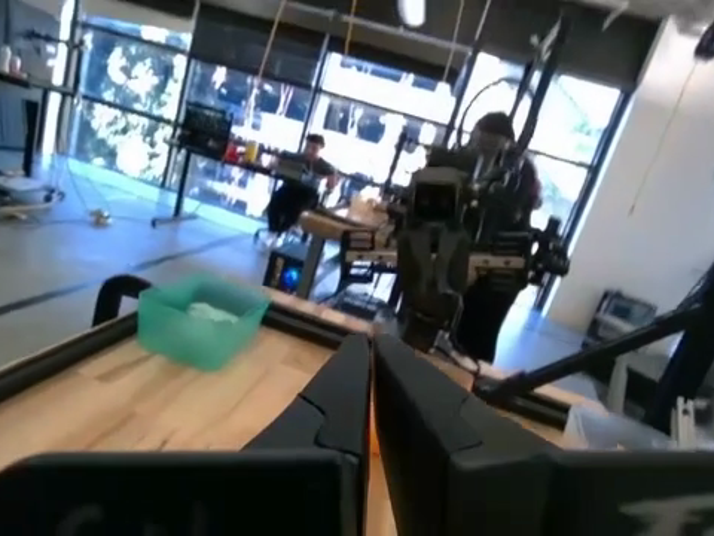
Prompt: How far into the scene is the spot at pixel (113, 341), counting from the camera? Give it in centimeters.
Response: Close to 57.3 centimeters.

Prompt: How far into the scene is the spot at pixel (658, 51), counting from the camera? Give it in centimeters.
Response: 422.8 centimeters from the camera.

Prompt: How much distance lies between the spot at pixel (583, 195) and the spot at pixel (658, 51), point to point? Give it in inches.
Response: It comes to 51.0 inches.

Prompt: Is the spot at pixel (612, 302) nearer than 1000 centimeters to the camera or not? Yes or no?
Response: Yes

